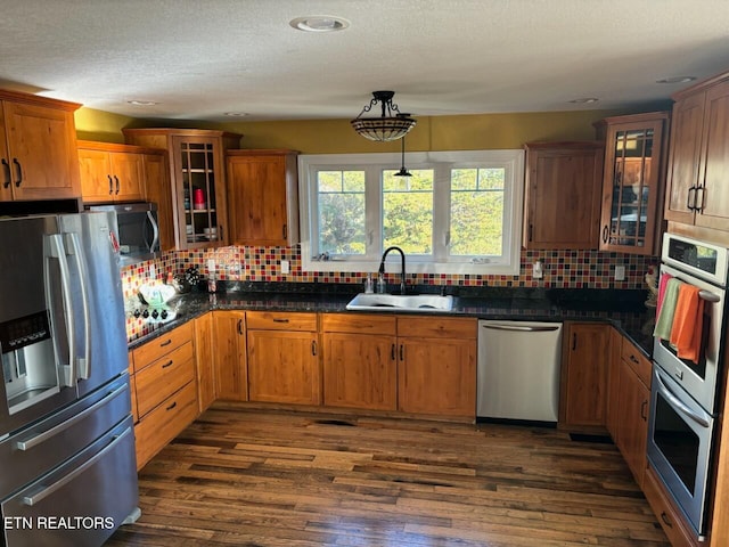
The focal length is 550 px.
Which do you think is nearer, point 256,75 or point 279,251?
point 256,75

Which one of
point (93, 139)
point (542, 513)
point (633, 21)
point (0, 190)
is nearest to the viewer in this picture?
point (633, 21)

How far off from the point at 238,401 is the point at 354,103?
2.46m

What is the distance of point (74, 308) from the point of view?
2404 mm

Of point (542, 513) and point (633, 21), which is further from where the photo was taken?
point (542, 513)

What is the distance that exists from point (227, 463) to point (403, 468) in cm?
114

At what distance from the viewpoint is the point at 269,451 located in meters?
3.67

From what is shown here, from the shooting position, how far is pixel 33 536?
2264 mm

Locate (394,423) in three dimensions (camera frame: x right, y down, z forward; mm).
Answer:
(226, 1122, 4086)

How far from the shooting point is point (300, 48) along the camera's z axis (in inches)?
82.1

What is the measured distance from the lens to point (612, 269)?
4.19 metres

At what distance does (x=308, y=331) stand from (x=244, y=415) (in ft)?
2.81

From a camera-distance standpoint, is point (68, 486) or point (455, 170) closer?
point (68, 486)

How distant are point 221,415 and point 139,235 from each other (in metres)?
1.55

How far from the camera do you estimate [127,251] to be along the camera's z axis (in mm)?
3494

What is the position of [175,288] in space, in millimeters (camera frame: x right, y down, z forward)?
(-1620, 132, 4688)

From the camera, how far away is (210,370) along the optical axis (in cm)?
421

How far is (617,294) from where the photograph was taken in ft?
13.8

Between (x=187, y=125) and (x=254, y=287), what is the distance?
4.74 ft

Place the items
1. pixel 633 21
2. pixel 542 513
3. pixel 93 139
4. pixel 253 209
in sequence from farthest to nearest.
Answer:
pixel 253 209 > pixel 93 139 > pixel 542 513 > pixel 633 21

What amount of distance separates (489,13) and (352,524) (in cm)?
248

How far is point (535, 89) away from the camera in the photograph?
10.1 feet

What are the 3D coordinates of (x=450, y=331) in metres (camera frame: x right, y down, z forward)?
(0.62, 0.41, 3.92)
